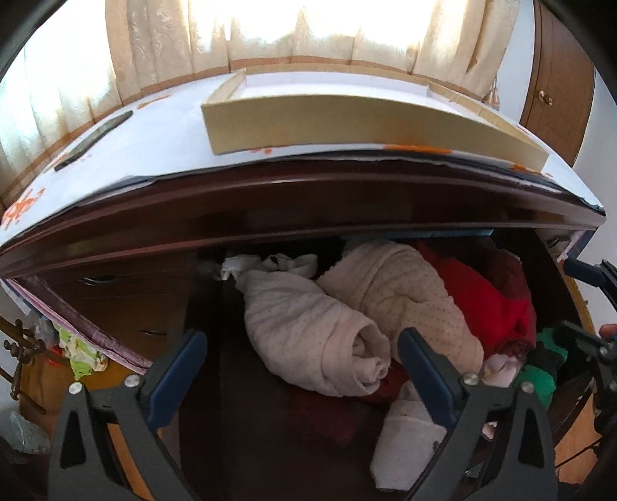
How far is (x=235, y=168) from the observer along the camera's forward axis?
100 millimetres

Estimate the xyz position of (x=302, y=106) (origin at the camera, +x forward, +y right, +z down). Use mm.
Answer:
(92, 0, -74)

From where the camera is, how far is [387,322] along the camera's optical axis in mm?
151

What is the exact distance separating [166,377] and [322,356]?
8.7cm

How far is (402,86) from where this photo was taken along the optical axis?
25.8cm

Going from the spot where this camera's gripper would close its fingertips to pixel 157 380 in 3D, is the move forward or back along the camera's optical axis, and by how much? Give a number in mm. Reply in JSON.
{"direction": "back", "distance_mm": 68}

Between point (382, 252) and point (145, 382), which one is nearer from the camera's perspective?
point (145, 382)

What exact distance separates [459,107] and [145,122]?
0.397 m

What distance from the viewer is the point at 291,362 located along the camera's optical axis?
0.135 metres

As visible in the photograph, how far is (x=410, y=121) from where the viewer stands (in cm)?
9.8

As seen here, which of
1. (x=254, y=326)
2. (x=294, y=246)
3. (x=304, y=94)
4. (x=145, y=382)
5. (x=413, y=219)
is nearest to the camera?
(x=145, y=382)

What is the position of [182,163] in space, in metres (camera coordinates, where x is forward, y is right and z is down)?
(0.100, -0.060, -0.051)

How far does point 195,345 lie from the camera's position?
0.094m

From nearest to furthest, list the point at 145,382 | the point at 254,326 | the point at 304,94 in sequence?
1. the point at 145,382
2. the point at 304,94
3. the point at 254,326

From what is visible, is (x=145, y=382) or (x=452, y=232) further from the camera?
(x=452, y=232)

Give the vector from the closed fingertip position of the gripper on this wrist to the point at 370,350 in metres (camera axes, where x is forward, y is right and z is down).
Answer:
(0.012, 0.045, 0.021)

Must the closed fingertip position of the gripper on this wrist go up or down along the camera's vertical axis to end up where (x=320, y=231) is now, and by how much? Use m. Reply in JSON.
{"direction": "up", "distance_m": 0.054}

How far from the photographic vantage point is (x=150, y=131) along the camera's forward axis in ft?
0.497

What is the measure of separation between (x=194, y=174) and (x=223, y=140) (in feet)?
0.072

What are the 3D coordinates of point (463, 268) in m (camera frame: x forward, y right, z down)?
(0.173, 0.143, 0.004)

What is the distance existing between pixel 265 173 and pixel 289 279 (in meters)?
0.104

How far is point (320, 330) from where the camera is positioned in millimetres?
134

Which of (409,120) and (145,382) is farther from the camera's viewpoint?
(409,120)

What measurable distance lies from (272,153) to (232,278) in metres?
0.153

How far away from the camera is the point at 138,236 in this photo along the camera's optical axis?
0.114 m

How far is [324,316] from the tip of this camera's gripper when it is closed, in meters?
0.017

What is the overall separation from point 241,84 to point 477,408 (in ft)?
1.022
